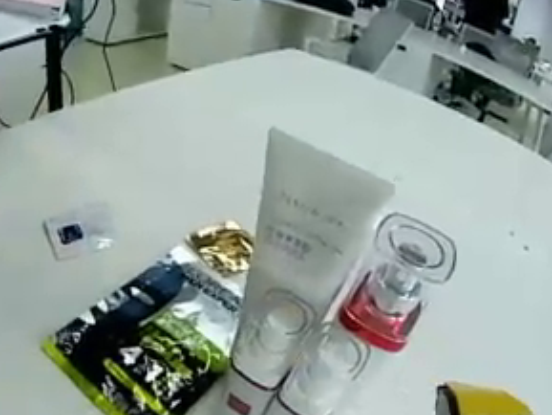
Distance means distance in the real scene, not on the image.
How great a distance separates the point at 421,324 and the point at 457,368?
0.057 m

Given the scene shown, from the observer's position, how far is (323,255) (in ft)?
0.593

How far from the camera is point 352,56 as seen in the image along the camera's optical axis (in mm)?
2148

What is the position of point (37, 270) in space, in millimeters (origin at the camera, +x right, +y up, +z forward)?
(-206, -55, 305)

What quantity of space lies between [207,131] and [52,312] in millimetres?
375

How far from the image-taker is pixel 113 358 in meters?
0.258

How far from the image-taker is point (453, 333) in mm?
355

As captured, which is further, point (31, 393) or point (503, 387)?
point (503, 387)

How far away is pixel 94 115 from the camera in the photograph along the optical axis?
562 millimetres

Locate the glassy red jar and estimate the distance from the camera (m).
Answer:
(392, 283), 0.173 m

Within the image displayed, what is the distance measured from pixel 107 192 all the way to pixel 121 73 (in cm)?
270.0

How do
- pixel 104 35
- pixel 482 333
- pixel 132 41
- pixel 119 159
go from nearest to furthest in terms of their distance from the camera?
1. pixel 482 333
2. pixel 119 159
3. pixel 104 35
4. pixel 132 41

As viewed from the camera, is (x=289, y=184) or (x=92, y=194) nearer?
(x=289, y=184)

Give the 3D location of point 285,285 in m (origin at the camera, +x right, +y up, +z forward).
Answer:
(0.005, -0.038, 0.194)

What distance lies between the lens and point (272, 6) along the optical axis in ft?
8.361

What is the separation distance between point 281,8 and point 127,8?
1.575 metres

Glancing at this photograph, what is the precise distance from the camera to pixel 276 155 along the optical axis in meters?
0.178

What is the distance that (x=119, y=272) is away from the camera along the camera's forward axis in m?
0.330

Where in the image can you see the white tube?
[314, 224]
